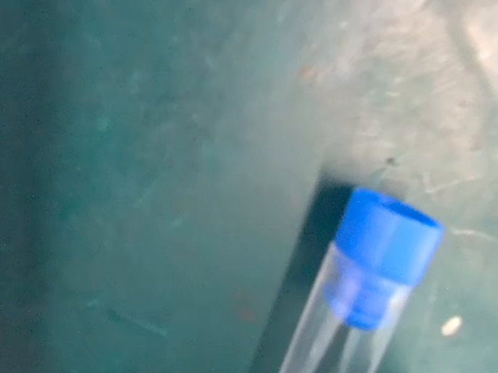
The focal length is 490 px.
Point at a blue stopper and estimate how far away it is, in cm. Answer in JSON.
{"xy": [386, 236], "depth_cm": 8.5}
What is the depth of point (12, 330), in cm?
9.3
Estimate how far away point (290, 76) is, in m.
0.086
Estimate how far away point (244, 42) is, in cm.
8.5
